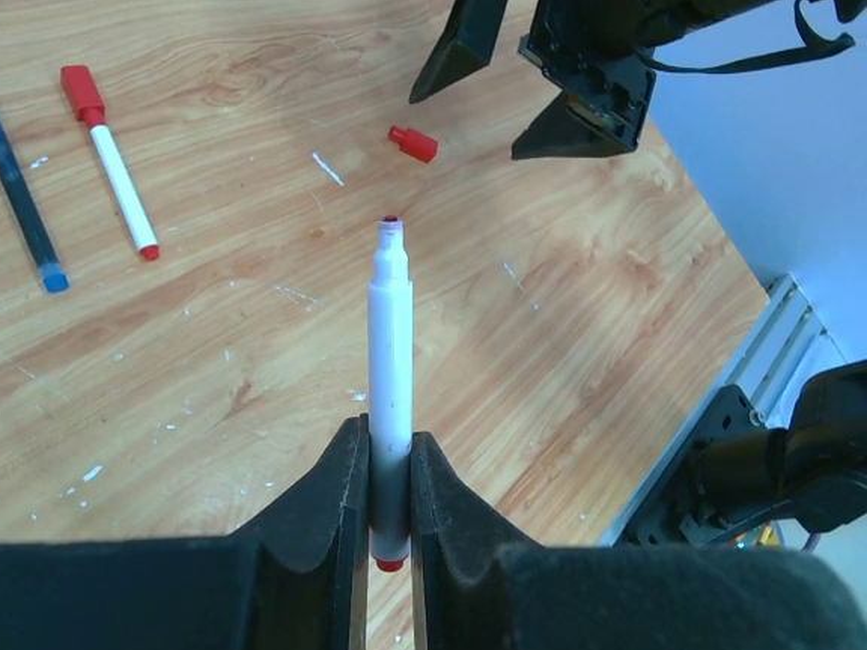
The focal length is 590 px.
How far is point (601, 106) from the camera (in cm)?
30.7
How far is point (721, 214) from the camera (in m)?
0.635
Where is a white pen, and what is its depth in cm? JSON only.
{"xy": [390, 288], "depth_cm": 11.4}
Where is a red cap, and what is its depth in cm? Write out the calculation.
Location: (86, 100)
Endpoints: (71, 67), (97, 126)
Size in the image = √((97 − 71)² + (126 − 67)²) = 64 px
Real size ≈ 3.2 cm
Depth = focal length × real size / size in the image = 590 × 3.2 / 64 = 29.5 cm
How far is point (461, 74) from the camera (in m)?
0.305
